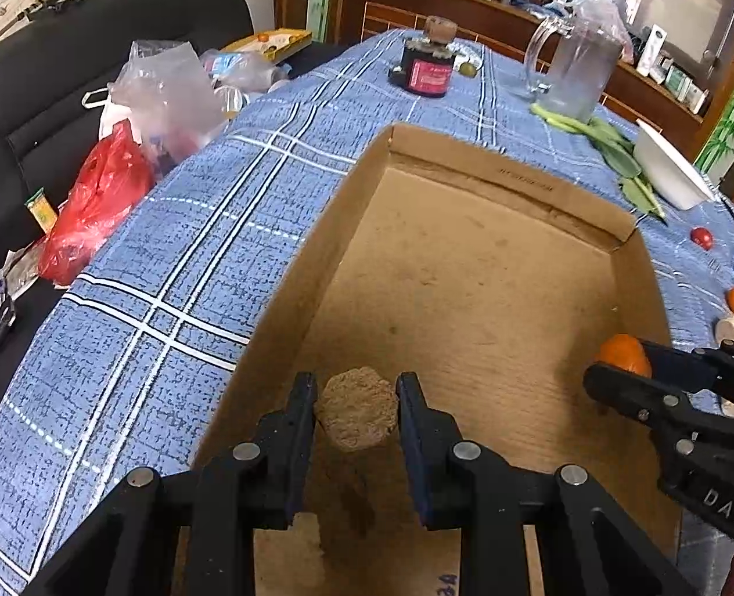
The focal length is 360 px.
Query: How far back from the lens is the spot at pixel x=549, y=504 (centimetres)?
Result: 6.3
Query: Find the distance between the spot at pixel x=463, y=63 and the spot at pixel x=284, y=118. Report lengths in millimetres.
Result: 301
